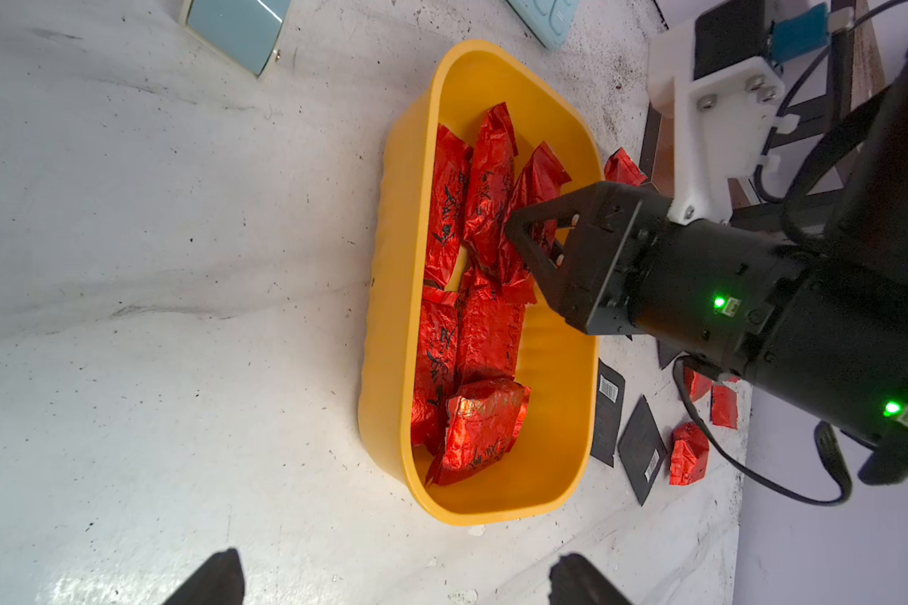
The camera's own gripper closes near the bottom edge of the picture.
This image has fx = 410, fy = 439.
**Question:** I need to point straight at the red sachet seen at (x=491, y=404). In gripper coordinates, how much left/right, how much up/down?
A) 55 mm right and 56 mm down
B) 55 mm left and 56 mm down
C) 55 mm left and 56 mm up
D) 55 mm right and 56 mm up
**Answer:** A

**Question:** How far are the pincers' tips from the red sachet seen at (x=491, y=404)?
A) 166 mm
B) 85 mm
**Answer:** A

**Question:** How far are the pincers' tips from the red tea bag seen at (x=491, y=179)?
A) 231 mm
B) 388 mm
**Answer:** A

